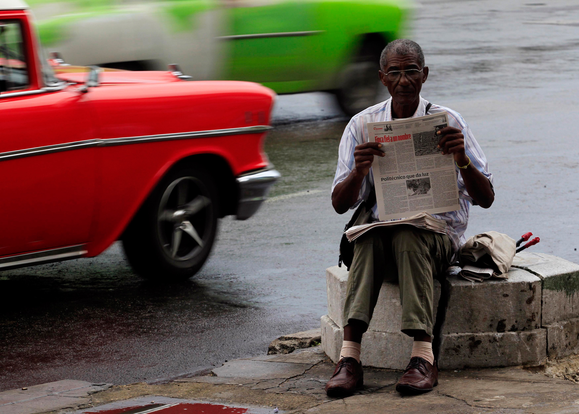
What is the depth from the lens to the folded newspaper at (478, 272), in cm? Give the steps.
Edge pixels: (460, 271), (491, 275)
Real size across the view: about 13.7 cm
Size in pixels = sqrt((491 - 460)^2 + (275 - 271)^2) = 31 px
Focal length: about 1840 px
Distance = focal length * real size / size in pixels = 1840 * 13.7 / 31 = 813.2 cm
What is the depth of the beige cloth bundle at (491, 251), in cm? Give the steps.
Edge pixels: (460, 248), (511, 264)
Real size across the view: about 23.1 cm
Size in pixels = sqrt((511 - 460)^2 + (264 - 248)^2) = 53 px
Distance = focal length * real size / size in pixels = 1840 * 23.1 / 53 = 802.0 cm
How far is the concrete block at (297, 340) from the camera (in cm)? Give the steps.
Edge pixels: (268, 349), (320, 335)
Real size across the view: about 28.0 cm
Size in pixels = sqrt((320 - 268)^2 + (349 - 335)^2) = 54 px
Distance = focal length * real size / size in pixels = 1840 * 28.0 / 54 = 954.1 cm
